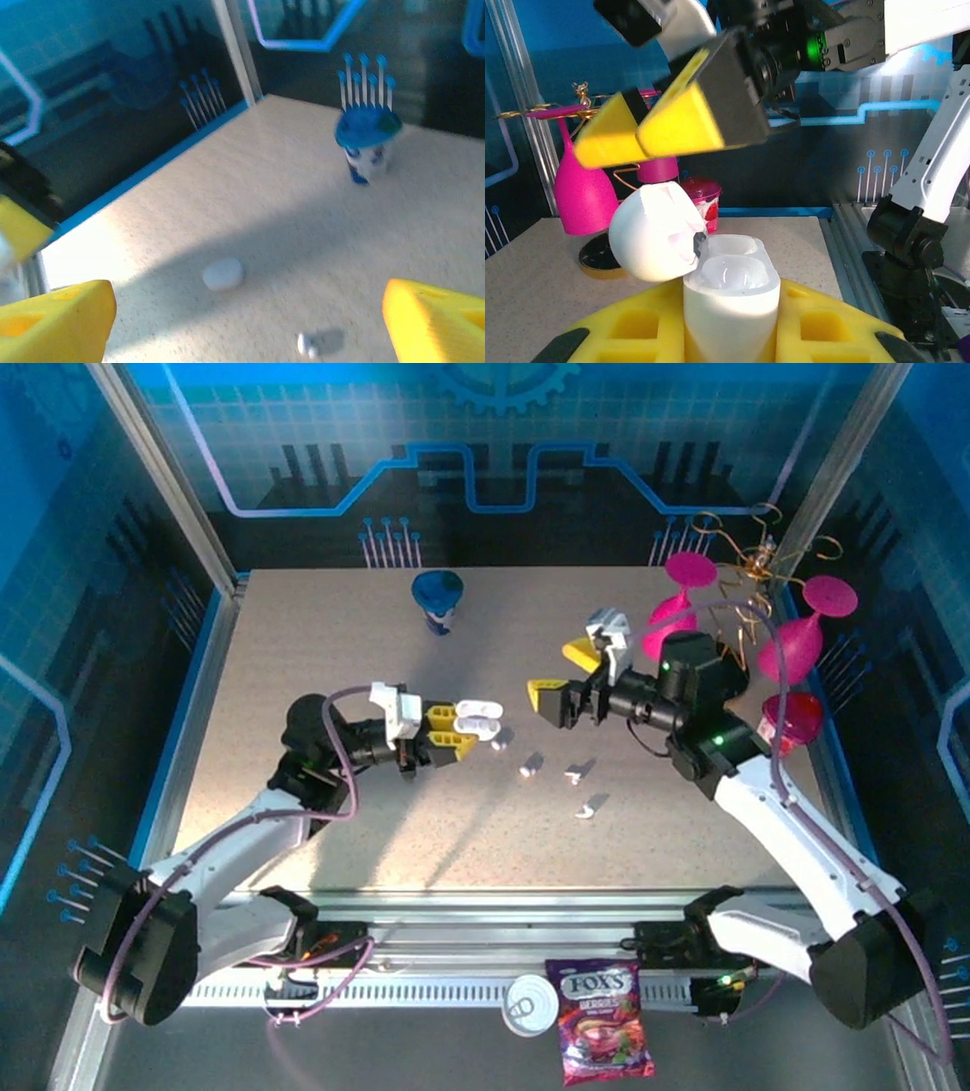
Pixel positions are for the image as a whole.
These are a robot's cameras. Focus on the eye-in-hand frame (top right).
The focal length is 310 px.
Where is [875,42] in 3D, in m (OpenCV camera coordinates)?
(0.129, -0.121, 0.270)

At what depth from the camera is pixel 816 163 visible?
0.738 meters

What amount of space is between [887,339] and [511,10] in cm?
90.8

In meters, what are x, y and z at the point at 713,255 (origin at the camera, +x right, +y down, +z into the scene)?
(-0.003, 0.016, 0.067)

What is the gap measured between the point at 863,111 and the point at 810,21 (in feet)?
1.590

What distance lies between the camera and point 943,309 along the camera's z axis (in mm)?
440

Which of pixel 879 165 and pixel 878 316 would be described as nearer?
pixel 878 316

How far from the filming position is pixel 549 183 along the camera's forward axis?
816mm

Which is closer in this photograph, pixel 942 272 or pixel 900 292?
pixel 900 292

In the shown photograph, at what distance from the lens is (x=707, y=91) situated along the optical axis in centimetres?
14.7

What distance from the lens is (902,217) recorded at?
412 millimetres

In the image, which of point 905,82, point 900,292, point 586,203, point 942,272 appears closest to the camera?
point 586,203

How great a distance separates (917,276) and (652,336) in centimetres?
46.8

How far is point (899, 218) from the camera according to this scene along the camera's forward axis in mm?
413

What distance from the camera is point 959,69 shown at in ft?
1.291

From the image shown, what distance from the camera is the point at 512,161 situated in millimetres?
723

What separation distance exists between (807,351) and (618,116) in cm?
21.5
